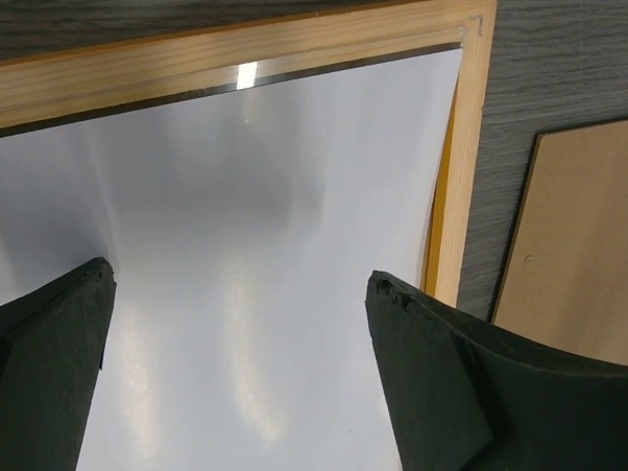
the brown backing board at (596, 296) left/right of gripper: Right.
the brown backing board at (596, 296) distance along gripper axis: 3.0 in.
